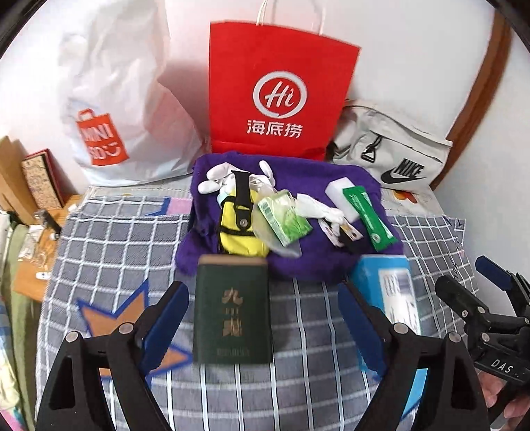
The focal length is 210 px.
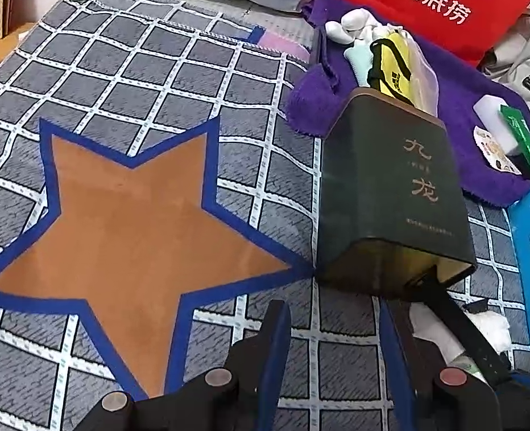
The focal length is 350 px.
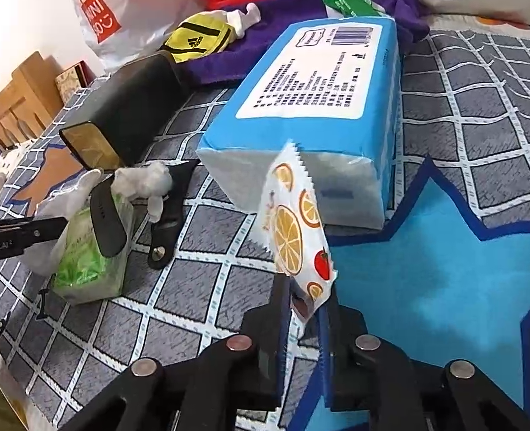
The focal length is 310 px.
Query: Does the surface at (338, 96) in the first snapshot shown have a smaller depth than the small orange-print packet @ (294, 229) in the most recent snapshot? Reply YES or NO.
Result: NO
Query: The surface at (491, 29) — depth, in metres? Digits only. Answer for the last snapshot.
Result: 0.249
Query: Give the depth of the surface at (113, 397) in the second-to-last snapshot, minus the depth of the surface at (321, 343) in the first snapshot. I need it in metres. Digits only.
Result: -0.164
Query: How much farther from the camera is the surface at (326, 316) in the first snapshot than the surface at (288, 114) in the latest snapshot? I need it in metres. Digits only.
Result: 0.125
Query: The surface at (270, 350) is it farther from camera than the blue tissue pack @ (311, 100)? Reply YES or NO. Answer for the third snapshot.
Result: NO
